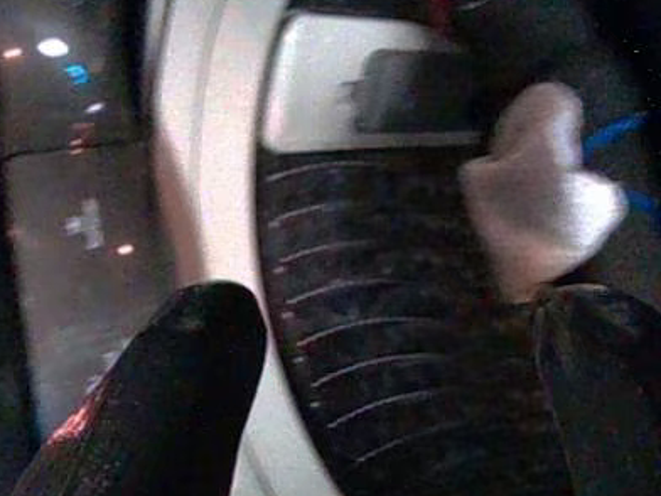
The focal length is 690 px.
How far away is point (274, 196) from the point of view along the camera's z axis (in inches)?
20.23

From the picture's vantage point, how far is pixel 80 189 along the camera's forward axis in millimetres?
372

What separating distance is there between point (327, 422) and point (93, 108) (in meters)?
0.283

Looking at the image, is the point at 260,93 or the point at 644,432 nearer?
the point at 644,432

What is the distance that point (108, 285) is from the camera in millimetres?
384

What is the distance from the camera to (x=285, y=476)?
48.2 cm

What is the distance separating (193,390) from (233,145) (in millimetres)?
424

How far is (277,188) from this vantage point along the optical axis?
0.514 meters

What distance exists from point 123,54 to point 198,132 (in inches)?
3.42

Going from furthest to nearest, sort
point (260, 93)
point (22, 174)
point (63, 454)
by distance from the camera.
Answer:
point (260, 93) → point (22, 174) → point (63, 454)

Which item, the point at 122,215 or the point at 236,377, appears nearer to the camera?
the point at 236,377

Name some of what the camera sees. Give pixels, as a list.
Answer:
- drum (354, 395)
- small white cloth (540, 203)

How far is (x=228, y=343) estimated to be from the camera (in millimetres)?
84

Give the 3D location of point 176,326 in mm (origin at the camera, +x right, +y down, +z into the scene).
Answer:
(-18, 9, 80)

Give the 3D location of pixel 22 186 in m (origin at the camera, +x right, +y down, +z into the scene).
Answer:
(-0.157, -0.032, 0.353)

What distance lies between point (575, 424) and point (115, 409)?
2.24 inches

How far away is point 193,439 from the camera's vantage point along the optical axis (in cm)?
7.0

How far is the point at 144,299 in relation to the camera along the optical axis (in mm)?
402
